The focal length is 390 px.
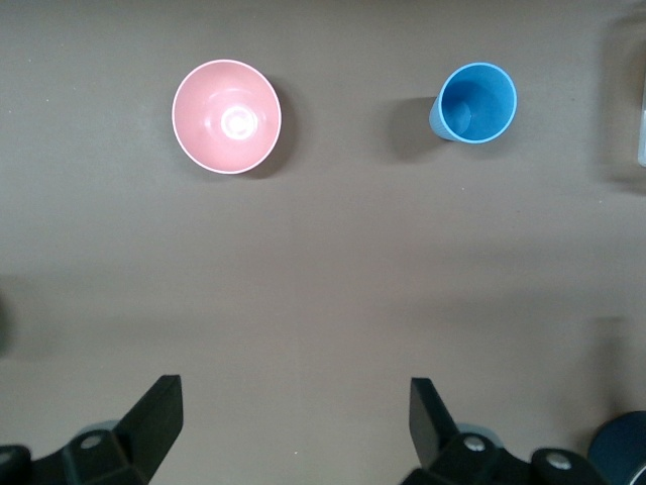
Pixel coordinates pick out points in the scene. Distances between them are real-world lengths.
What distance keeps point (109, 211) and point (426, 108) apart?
18.40 inches

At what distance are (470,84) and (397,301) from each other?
0.299 meters

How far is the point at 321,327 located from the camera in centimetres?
57.4

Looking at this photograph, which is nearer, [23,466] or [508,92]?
[23,466]

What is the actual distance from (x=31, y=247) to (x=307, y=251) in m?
0.410

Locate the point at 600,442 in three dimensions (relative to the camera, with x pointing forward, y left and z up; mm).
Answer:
(557, -395, -285)

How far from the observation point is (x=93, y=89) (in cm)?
53.2

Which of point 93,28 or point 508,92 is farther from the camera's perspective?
point 93,28

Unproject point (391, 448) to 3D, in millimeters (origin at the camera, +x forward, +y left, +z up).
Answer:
(602, -102, -316)

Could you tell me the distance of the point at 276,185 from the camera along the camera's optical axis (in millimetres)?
544

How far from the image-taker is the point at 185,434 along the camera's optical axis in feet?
2.011

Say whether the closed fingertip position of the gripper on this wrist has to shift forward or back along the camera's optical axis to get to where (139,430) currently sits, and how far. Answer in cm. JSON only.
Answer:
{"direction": "back", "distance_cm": 4.8}

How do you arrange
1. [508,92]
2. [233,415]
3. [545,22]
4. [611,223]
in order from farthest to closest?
[233,415], [611,223], [545,22], [508,92]

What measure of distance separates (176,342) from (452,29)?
58.3cm

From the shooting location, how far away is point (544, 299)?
1.817 feet

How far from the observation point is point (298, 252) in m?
0.557

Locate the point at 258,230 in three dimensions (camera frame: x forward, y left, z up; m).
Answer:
(0.555, 0.094, 0.019)

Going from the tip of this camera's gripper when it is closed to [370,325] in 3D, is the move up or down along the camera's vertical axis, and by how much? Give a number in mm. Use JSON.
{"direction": "down", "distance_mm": 60}

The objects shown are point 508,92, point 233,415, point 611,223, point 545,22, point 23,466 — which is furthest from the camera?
point 233,415

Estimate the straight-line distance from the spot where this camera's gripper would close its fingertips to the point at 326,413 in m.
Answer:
0.477

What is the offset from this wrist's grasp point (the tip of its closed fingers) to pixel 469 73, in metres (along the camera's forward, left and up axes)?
(0.266, -0.171, 0.249)

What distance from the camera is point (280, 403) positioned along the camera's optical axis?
597 millimetres

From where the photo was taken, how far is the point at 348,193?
54.1 centimetres

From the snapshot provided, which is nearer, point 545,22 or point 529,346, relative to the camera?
point 545,22

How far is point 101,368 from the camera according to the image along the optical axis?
1.968 feet

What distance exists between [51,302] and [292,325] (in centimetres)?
36.7
